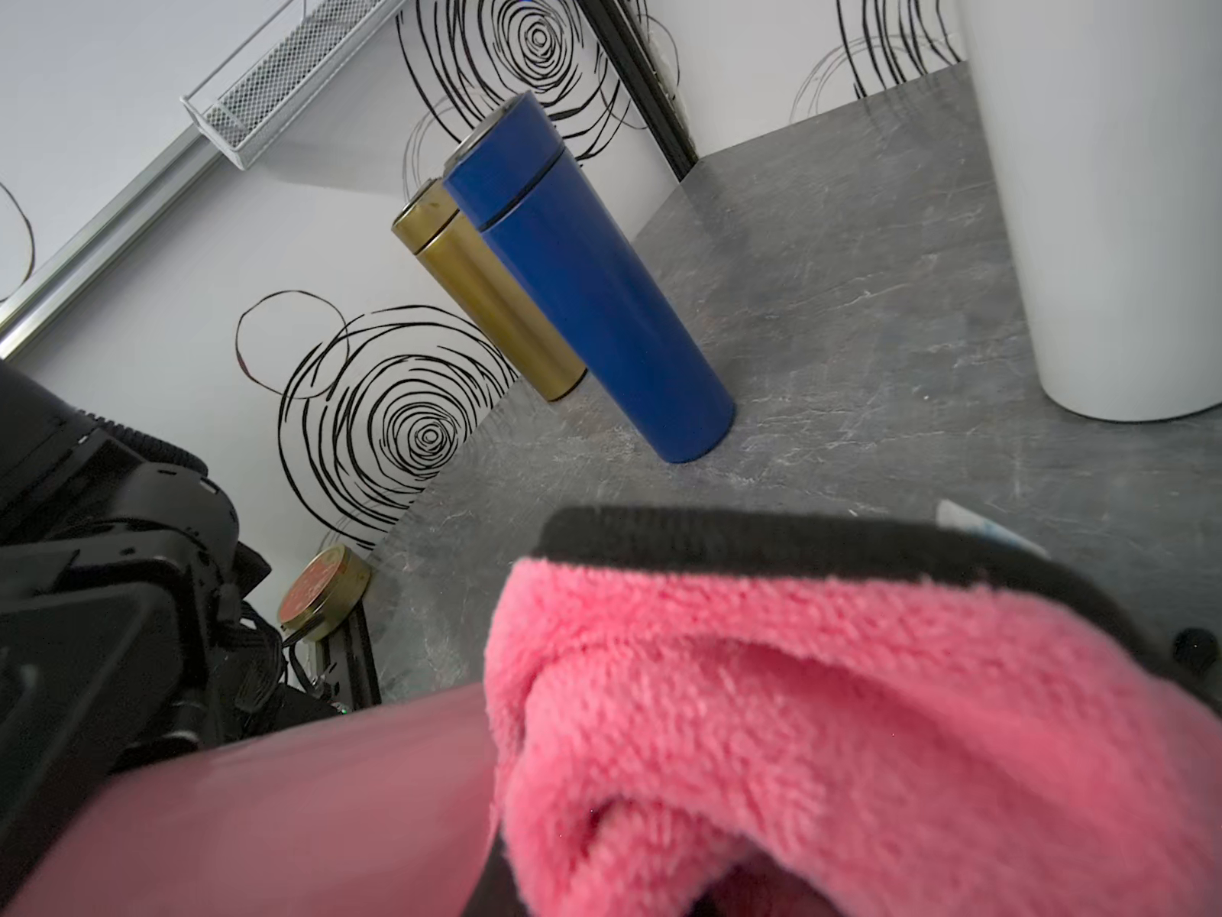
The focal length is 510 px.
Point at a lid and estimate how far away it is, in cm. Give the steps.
Pixel: (505, 154)
Edges: (457, 203), (547, 114)
Apparent span = sqrt((547 - 457)**2 + (203 - 114)**2) = 127 px
Physical span ~ 6.0 cm
Distance = focal length * physical span / apparent span = 510 * 6.0 / 127 = 24.1 cm
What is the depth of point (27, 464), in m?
0.156
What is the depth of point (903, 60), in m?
0.511
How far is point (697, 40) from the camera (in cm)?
65.9
